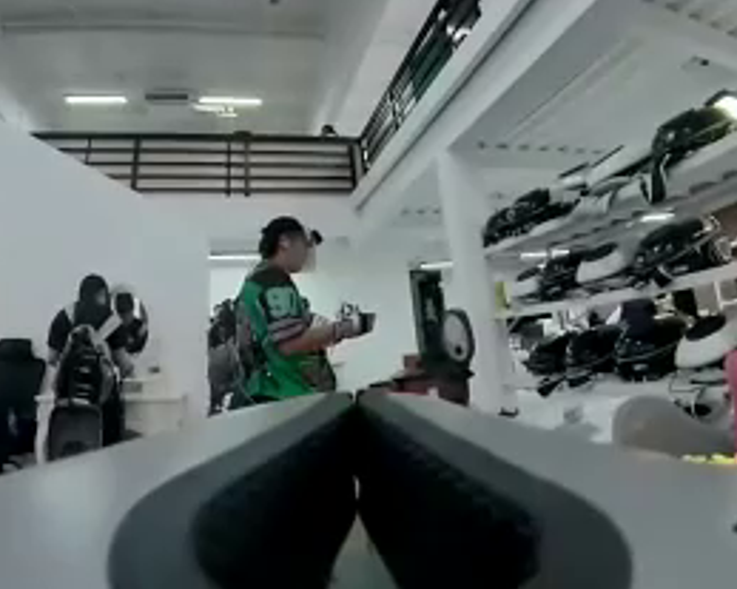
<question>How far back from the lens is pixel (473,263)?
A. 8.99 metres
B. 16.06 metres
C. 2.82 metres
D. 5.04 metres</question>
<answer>C</answer>
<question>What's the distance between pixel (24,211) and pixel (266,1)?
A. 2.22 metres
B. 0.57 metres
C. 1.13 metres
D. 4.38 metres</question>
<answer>D</answer>
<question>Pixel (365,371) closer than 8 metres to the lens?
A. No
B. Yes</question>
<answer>B</answer>
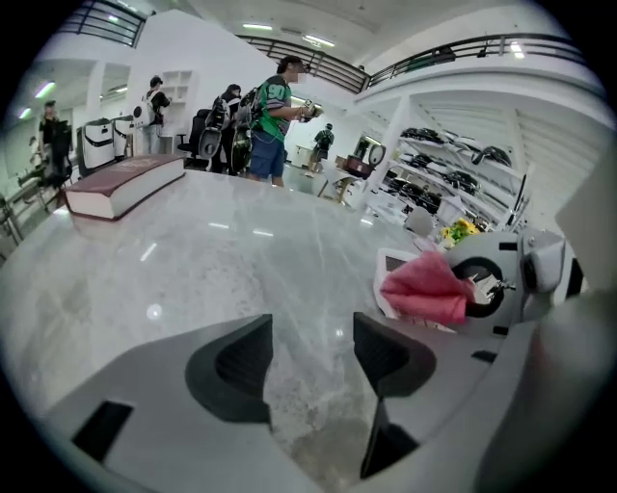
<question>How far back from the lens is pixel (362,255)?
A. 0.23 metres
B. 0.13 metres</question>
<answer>A</answer>
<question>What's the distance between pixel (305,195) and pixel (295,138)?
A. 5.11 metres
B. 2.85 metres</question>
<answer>A</answer>
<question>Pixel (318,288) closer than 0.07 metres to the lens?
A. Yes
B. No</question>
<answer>B</answer>
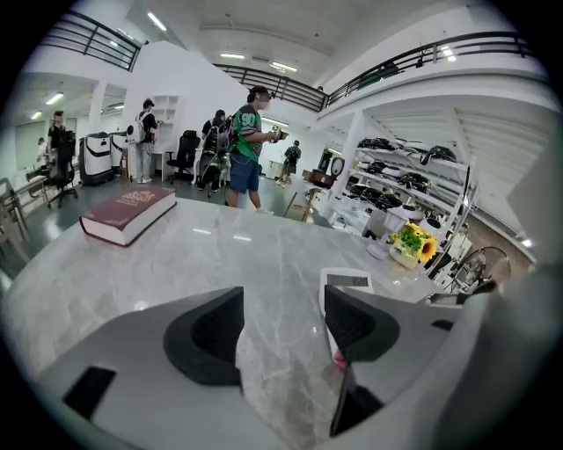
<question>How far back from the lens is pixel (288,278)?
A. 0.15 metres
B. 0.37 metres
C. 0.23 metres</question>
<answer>C</answer>
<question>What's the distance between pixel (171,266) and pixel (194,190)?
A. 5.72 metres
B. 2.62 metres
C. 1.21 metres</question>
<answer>B</answer>
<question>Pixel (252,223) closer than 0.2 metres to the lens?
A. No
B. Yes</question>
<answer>A</answer>
